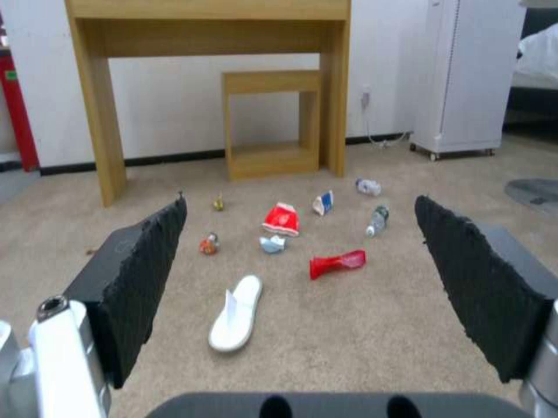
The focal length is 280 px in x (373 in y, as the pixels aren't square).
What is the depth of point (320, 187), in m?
1.590
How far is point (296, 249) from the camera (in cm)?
107.9
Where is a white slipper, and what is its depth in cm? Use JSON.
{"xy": [231, 330], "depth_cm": 72.0}
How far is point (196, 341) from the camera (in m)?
0.738
